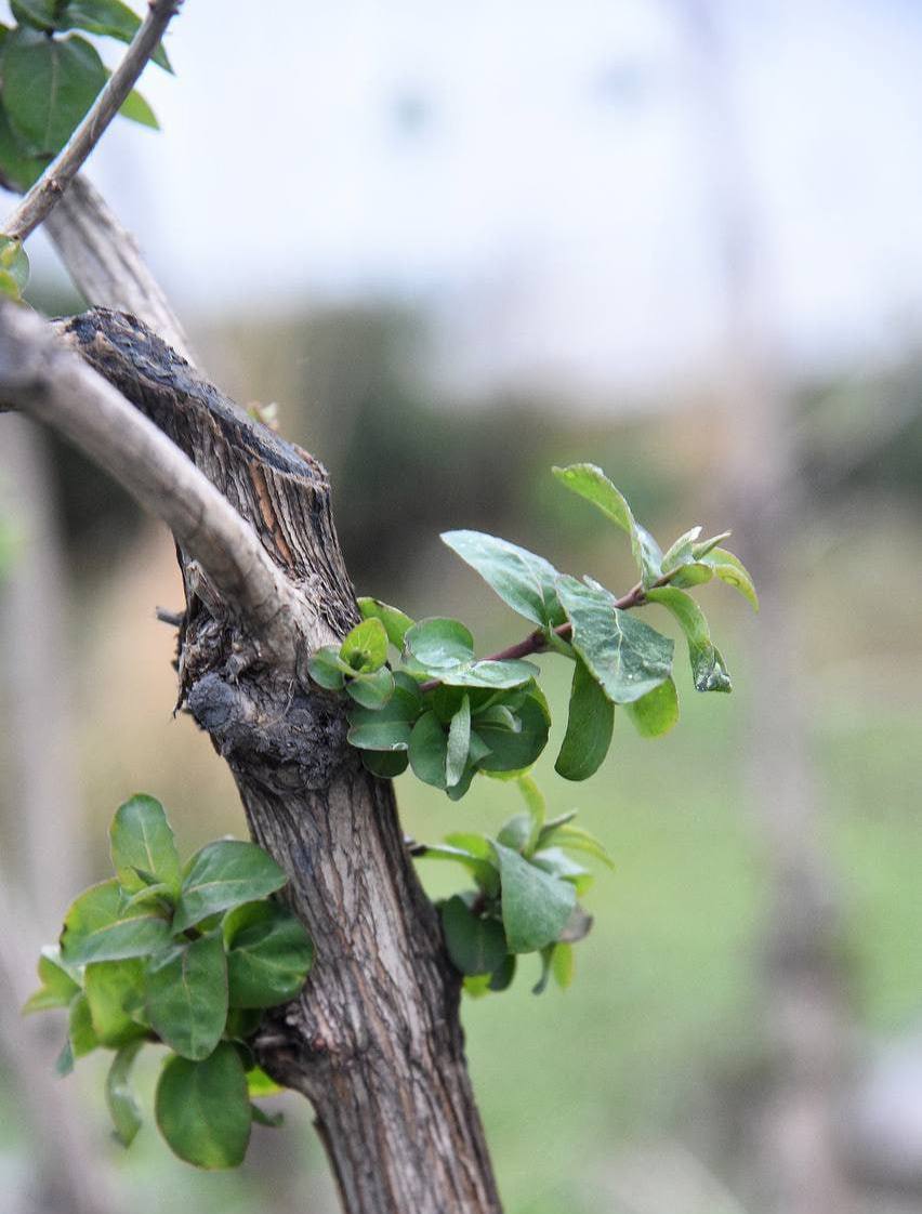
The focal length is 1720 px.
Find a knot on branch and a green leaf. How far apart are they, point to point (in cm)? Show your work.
Knot on branch: pixel (273, 731), depth ≈ 37.8 cm
Green leaf: pixel (615, 643), depth ≈ 37.1 cm
Difference across the image ≈ 7.7 cm
Depth difference = 37.8 − 37.1 = 0.7 cm
Total distance = √(difference across the image² + depth difference²) = √(7.7² + 0.7²) = 7.7 cm
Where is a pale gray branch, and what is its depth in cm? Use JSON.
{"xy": [110, 264], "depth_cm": 45.2}
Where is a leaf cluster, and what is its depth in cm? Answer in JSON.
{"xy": [505, 689], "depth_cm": 38.6}
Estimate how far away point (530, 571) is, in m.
0.386
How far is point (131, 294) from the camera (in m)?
0.449
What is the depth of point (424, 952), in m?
0.421
